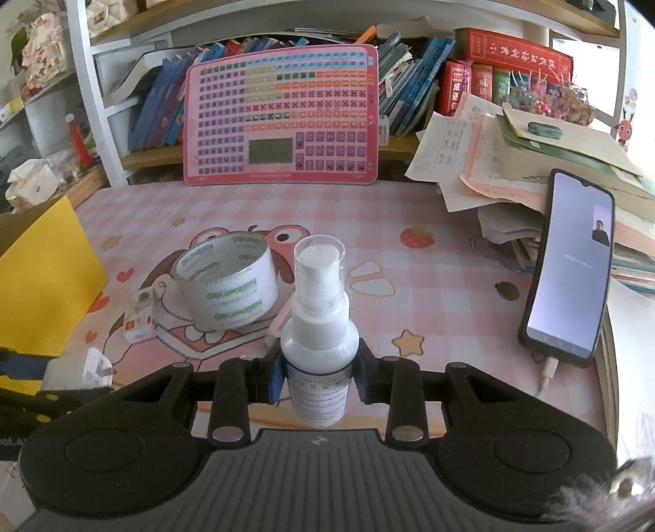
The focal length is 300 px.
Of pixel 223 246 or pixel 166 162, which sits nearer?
pixel 223 246

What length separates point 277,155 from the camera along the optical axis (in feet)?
1.40

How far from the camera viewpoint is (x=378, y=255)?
30.3 centimetres

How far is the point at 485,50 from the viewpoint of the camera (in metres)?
0.34

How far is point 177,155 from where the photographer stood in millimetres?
503

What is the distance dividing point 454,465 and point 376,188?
402 mm

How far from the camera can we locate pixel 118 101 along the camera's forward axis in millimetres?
441

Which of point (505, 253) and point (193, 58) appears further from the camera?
point (193, 58)

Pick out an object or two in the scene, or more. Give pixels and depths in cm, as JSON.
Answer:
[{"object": "phone", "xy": [569, 270], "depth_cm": 18.2}, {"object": "white spray bottle", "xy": [319, 323], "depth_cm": 9.5}]

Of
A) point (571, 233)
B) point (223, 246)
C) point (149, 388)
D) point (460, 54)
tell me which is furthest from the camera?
point (460, 54)

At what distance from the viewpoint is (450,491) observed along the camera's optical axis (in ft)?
0.13

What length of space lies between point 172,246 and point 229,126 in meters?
0.22

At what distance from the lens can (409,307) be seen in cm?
24.9

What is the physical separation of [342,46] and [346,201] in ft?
0.79

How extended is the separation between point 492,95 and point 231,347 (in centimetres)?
57.1

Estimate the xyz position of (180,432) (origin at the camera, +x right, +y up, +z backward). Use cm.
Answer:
(-2.9, -3.4, -5.3)

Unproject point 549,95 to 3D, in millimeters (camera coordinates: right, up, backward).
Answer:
(370, 281, -317)

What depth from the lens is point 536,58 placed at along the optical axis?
31.5 cm
